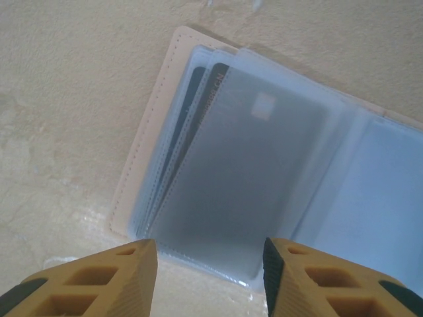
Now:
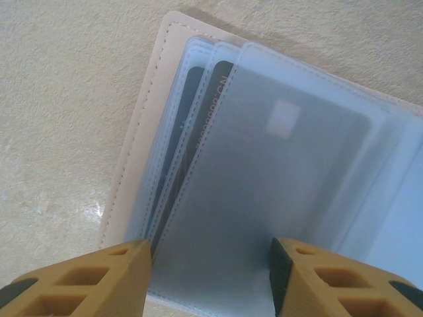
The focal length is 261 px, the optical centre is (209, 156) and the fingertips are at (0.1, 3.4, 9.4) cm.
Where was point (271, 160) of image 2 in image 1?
[254, 137]
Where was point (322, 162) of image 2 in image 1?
[293, 140]
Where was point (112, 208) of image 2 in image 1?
[127, 178]
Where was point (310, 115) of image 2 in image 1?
[284, 104]
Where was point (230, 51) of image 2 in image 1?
[225, 56]
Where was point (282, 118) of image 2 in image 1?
[263, 105]
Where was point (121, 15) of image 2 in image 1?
[140, 27]
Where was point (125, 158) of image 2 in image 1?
[141, 136]
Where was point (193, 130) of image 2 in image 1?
[196, 113]
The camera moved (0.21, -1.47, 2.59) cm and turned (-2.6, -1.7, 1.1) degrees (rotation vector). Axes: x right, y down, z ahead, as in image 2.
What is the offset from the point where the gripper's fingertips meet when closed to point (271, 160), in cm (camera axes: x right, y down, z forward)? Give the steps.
Same point in image 1: (254, 137)
Lens distortion: small
Without the rotation = (254, 137) rotated by (2.6, 1.7, -1.1) degrees = (262, 124)
Parallax in y = 124 - 160 = -36 px
Pixels from centre = 124 - 156 = -32 px
Depth = (focal length × move down - pixels from centre × move ahead) / parallax = (261 × (-1.47) - (-32) × 2.59) / (-36) = (-383.67 - (-82.88)) / (-36) = -300.79 / (-36) = 8.4 cm
Right of the camera = (x - centre x) × depth / focal length = (271 - 209) × 8.4 / 261 = 2.0 cm
Down from the camera = (y - centre y) × depth / focal length = (160 - 156) × 8.4 / 261 = 0.1 cm
Offset = (right, down, depth) - fingertips = (2.0, 0.1, 8.4) - (0.1, 3.4, 9.4) = (1.9, -3.3, -1.0) cm
Is that point where the fingertips would close? no
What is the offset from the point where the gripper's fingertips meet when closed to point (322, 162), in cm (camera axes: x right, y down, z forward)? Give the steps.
Same point in image 1: (293, 140)
Lens distortion: small
Without the rotation = (293, 140) rotated by (2.6, 1.7, -1.1) degrees = (302, 126)
Parallax in y = 126 - 162 = -36 px
Pixels from centre = 126 - 156 = -30 px
Depth = (focal length × move down - pixels from centre × move ahead) / parallax = (261 × (-1.47) - (-30) × 2.59) / (-36) = (-383.67 - (-77.7)) / (-36) = -305.97 / (-36) = 8.5 cm
Right of the camera = (x - centre x) × depth / focal length = (322 - 209) × 8.5 / 261 = 3.7 cm
Down from the camera = (y - centre y) × depth / focal length = (162 - 156) × 8.5 / 261 = 0.2 cm
Offset = (right, down, depth) - fingertips = (3.7, 0.2, 8.5) - (0.1, 3.4, 9.4) = (3.6, -3.2, -0.9) cm
Is that point where the fingertips would close? no
